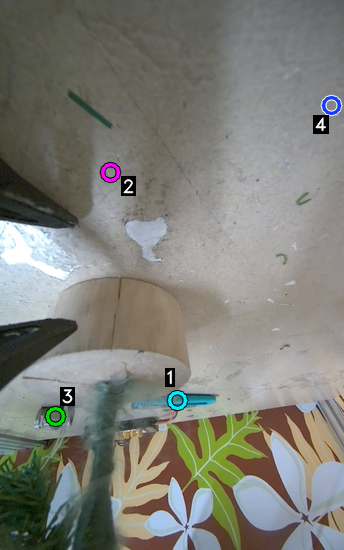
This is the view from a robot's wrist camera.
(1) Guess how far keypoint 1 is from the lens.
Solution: 31.5 cm
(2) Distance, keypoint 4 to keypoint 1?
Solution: 36.8 cm
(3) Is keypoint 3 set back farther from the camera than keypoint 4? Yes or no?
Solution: yes
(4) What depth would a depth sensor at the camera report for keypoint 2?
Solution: 8.6 cm
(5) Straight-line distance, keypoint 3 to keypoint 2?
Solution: 36.4 cm
